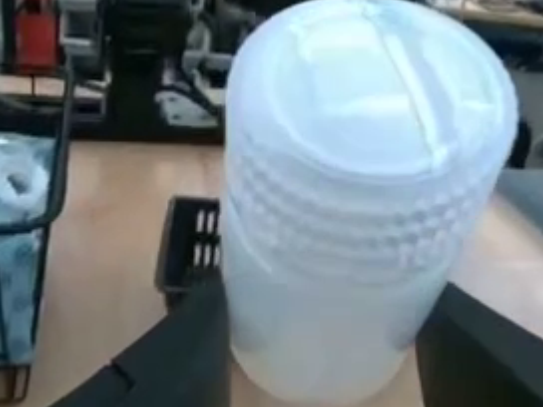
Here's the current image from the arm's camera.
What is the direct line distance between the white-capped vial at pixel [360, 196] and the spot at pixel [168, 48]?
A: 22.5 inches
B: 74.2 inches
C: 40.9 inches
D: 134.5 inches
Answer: A
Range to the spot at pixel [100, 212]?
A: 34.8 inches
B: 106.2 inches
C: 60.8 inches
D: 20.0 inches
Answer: D
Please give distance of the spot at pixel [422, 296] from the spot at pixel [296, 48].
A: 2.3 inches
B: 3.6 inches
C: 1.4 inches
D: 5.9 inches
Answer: C
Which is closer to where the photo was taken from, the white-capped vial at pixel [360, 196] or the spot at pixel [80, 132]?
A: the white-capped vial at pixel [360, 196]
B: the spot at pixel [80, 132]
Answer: A
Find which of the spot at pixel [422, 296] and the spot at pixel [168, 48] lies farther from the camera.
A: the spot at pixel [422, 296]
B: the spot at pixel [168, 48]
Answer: B
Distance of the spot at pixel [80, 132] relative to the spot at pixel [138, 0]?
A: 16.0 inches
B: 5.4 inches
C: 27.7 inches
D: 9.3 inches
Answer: B
